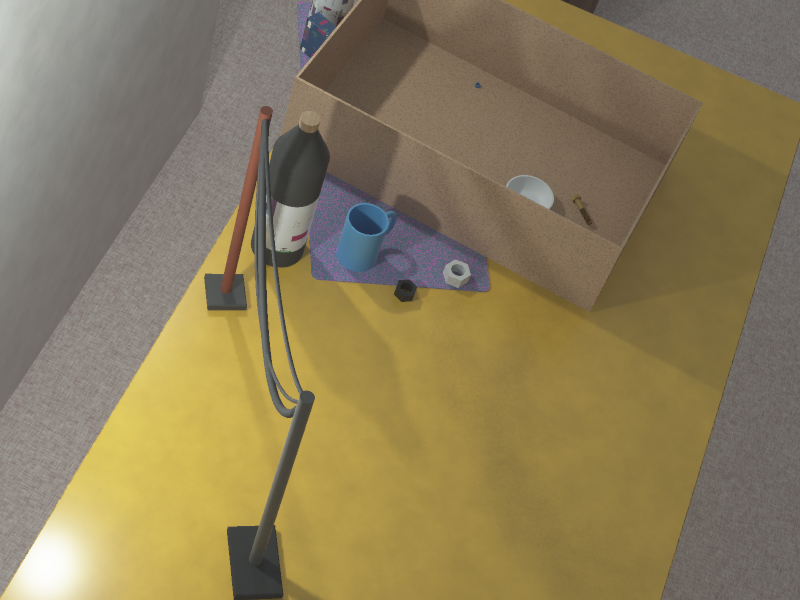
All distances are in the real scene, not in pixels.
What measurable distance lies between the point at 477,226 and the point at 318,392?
415 mm

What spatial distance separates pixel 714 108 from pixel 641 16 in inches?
51.00

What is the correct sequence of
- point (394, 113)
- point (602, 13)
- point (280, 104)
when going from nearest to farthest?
1. point (394, 113)
2. point (280, 104)
3. point (602, 13)

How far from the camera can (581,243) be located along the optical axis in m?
2.67

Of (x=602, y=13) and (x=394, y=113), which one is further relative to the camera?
(x=602, y=13)

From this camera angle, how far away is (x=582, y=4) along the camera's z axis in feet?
13.54

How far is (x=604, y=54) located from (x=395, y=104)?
37.8 cm

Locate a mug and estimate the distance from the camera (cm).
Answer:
(363, 236), 264.4 cm

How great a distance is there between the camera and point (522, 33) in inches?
116.43

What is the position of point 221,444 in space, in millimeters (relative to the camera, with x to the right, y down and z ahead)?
(-265, 215, 2468)

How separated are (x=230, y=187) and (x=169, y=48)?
1.575 ft

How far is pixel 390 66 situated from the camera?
301.1 cm

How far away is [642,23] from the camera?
14.311ft

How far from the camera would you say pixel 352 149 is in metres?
2.76

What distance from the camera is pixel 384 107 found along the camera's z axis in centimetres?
294.7

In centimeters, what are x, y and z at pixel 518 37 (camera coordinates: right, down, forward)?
(21.2, -46.9, 296.8)

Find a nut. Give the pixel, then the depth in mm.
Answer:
(406,286), 2711 mm

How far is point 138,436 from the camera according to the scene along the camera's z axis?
2.45 meters

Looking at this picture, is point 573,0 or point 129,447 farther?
point 573,0
